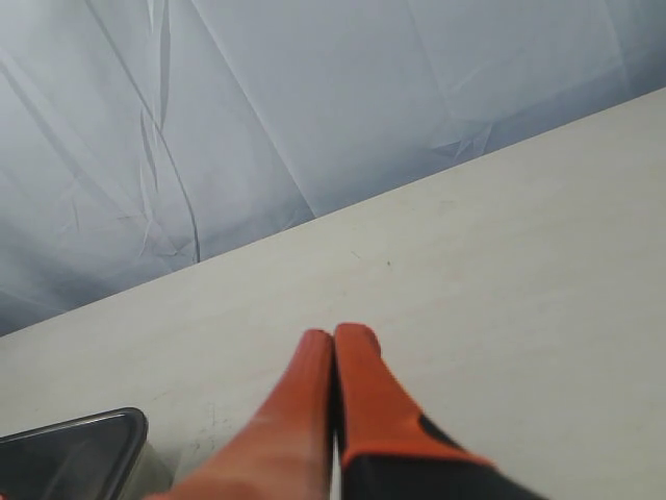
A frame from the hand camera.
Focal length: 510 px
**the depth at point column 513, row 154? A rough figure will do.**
Maybe 26 inches.

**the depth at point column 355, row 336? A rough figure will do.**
Maybe 4 inches.

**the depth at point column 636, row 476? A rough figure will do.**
Maybe 11 inches.

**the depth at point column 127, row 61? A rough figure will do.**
Maybe 27 inches.

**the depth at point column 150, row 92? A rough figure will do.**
Maybe 28 inches.

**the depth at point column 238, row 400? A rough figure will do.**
Maybe 19 inches.

